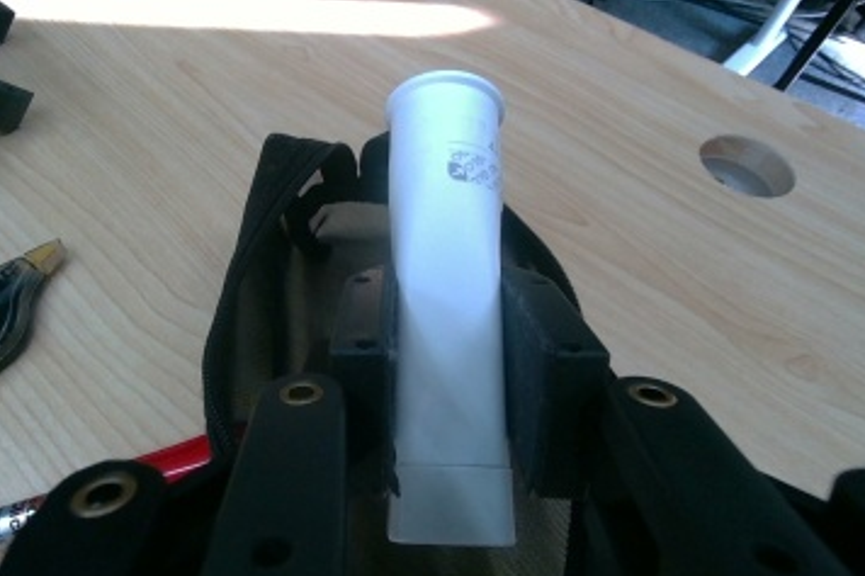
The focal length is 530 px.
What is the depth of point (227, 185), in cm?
25.4
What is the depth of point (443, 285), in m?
0.10
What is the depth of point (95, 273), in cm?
22.1
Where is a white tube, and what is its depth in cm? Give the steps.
Position in the image: (445, 108)
Edges: (449, 71), (452, 543)
Size in pixels = √((452 − 449)² + (543 − 71)²) = 472 px
Real size ≈ 9.8 cm
Distance = focal length × real size / size in pixels = 530 × 9.8 / 472 = 11.0 cm
